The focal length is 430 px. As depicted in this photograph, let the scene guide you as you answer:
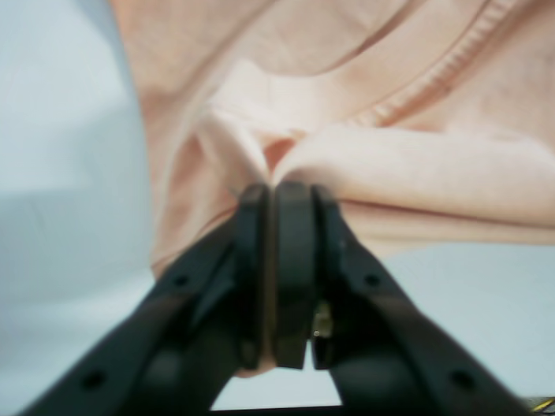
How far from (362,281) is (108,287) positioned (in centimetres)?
15.9

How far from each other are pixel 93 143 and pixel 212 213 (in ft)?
0.24

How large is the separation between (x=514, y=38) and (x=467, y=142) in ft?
0.13

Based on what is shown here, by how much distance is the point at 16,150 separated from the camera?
0.20m

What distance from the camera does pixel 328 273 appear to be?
9.3cm

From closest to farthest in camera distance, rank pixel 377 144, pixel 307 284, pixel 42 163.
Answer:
pixel 307 284 → pixel 377 144 → pixel 42 163

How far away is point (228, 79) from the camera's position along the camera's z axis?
0.502 ft

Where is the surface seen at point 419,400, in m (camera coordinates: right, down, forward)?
(0.021, 0.029, 0.061)

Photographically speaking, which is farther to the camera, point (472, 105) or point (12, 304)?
point (12, 304)

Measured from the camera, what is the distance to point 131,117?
186mm

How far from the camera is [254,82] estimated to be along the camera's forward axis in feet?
0.50

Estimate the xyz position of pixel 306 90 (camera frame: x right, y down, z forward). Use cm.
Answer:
(1.0, -4.1, 15.5)

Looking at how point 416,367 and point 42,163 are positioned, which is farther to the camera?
point 42,163

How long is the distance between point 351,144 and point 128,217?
11.0 centimetres

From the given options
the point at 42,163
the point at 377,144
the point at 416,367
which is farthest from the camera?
the point at 42,163

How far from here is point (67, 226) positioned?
20.3cm

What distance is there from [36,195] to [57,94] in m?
0.05

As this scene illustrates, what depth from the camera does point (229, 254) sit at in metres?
0.09

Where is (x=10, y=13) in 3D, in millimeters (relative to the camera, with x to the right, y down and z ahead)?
(-112, -82, 187)

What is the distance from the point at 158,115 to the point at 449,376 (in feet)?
0.48

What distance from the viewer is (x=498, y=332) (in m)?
0.18

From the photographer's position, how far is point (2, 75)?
19.4cm

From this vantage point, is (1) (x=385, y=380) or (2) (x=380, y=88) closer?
(1) (x=385, y=380)
